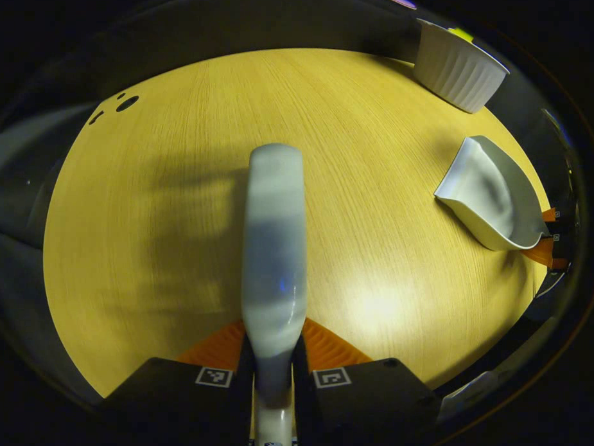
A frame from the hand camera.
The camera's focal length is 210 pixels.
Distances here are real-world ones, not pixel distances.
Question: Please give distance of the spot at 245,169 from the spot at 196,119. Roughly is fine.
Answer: Approximately 115 millimetres.

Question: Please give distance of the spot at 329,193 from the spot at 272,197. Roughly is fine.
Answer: Approximately 75 millimetres.

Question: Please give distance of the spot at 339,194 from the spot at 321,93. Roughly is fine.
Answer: Approximately 173 millimetres.

